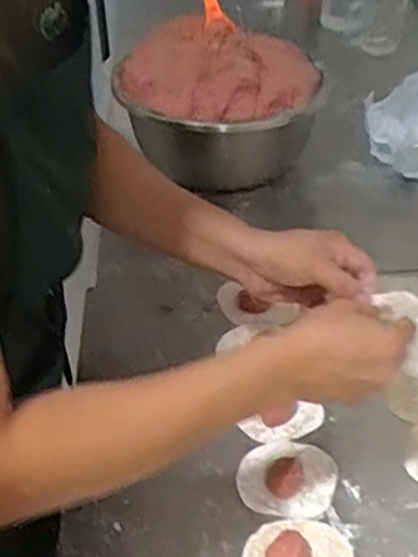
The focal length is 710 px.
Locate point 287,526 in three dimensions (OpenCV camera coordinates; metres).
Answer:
(0.065, 0.205, 0.574)

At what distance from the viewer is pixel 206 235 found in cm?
61.9

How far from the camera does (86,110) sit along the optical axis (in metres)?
0.532

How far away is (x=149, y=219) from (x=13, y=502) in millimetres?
380

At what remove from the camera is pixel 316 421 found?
2.196 ft

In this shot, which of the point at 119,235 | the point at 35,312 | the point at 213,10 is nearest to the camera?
the point at 35,312

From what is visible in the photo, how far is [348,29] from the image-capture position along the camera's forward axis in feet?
4.078

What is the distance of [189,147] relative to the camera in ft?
3.042

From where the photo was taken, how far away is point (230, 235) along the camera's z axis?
0.609 metres

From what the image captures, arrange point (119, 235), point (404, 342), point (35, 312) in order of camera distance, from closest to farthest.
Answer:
point (404, 342), point (35, 312), point (119, 235)

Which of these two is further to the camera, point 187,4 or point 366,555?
point 187,4

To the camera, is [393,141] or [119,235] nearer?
[119,235]

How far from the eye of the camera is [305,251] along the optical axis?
0.599 metres

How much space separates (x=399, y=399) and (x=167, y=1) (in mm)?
886

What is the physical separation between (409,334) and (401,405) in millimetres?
144

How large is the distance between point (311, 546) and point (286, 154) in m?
0.518

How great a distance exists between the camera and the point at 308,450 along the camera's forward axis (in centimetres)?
63.8

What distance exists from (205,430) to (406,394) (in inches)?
10.99

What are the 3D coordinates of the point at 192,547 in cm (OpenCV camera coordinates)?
(-1.3, 21.8, 56.0)

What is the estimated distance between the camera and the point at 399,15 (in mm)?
1238

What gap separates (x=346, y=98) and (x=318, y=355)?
2.804 ft

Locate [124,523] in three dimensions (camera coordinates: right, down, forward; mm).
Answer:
(-71, 205, 580)

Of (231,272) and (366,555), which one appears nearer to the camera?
(366,555)
